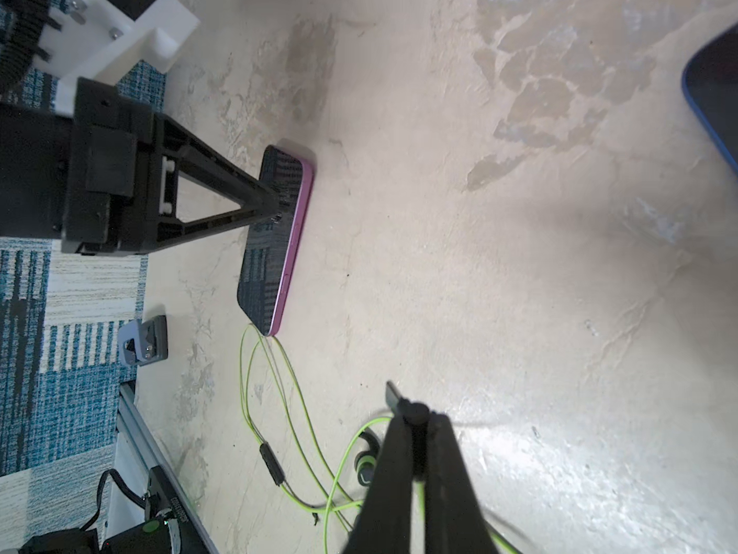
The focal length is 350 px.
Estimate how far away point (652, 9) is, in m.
0.143
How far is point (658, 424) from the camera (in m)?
0.136
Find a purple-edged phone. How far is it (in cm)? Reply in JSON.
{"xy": [286, 172], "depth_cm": 30.2}
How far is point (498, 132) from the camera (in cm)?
18.4
